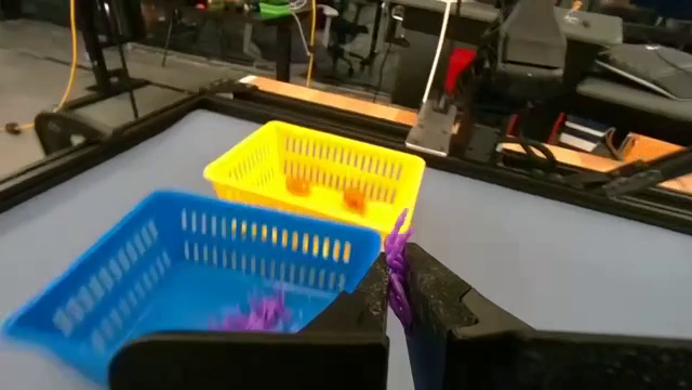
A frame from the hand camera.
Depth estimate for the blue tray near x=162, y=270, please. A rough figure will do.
23 centimeters
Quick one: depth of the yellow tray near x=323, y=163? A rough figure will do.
34 centimeters
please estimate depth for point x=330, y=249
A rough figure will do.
23 centimeters
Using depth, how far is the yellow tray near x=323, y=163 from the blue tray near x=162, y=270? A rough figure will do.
17 centimeters
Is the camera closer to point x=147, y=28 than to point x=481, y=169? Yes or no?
no
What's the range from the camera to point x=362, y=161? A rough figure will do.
33 centimeters
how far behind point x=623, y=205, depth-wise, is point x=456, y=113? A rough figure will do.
16 centimeters
